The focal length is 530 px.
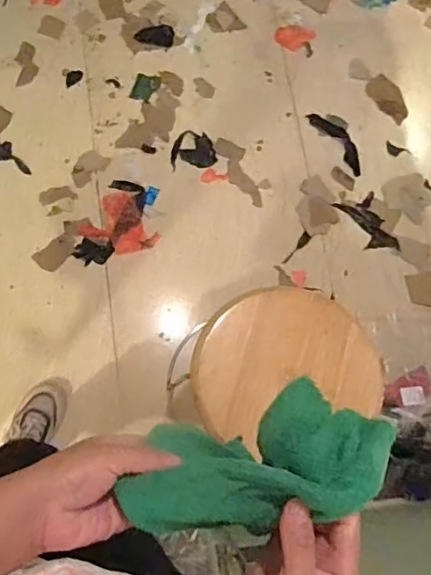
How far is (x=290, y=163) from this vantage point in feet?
4.536

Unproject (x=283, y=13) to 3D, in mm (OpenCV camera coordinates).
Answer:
(186, -763, 1502)

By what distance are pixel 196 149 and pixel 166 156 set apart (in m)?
0.081

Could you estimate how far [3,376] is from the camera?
1170mm

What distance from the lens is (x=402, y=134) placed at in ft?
4.818

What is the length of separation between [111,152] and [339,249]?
0.614 metres

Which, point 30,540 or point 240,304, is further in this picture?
point 240,304

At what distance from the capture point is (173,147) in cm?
135.0

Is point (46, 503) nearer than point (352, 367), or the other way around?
point (46, 503)

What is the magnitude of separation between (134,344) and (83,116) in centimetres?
59.9

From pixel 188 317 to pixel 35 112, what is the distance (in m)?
0.656

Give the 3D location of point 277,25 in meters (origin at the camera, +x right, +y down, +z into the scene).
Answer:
(0.168, -0.728, 1.494)

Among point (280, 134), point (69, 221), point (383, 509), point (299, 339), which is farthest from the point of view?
point (280, 134)

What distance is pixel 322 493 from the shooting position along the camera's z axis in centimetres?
33.4

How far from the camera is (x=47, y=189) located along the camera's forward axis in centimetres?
128.2

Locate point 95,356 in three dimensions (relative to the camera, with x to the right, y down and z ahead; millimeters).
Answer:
(-280, 158, 1213)

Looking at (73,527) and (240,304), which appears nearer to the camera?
(73,527)

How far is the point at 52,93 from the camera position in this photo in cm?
133.9

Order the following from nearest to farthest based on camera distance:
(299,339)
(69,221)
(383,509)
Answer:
1. (299,339)
2. (383,509)
3. (69,221)

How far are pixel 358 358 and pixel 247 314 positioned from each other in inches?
7.00

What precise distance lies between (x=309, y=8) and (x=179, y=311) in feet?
3.087

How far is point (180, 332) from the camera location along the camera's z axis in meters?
1.252

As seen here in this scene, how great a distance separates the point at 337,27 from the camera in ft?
4.996
